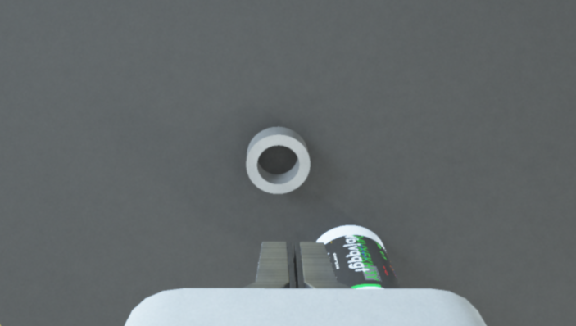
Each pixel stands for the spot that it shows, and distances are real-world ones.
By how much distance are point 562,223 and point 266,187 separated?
0.839ft

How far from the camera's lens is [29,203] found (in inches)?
15.60

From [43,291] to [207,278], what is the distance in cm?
14.5

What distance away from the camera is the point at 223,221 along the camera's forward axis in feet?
1.35

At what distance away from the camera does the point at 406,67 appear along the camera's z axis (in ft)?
1.21

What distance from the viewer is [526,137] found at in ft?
1.29

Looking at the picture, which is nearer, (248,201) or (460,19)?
(460,19)

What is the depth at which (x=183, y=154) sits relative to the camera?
38.6 cm

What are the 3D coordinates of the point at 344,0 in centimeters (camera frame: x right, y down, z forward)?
(3.9, -11.3, 34.9)

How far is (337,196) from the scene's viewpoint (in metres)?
0.41

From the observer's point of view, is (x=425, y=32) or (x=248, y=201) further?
(x=248, y=201)

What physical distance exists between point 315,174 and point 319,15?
0.12m

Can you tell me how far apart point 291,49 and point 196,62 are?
0.07 m

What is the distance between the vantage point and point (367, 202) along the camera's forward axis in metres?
0.41

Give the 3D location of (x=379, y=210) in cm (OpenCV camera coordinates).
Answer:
(7.6, 4.0, 41.4)

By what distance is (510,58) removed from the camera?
0.37 metres

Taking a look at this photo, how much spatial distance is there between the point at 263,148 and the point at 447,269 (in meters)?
0.20

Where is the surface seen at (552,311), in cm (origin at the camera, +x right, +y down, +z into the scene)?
(24.5, 13.8, 46.2)

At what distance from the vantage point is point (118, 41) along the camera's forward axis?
1.154 feet

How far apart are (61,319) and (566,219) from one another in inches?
17.76
